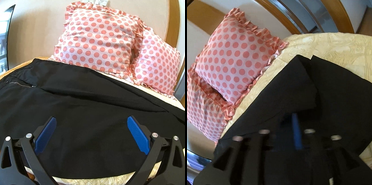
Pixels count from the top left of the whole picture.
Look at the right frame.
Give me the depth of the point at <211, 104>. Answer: Approximately 432 mm
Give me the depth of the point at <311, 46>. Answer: Approximately 211 mm
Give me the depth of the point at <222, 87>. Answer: Approximately 376 mm
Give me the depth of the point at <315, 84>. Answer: Approximately 136 mm
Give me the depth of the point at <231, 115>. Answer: Approximately 418 mm
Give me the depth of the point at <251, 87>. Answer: Approximately 387 mm
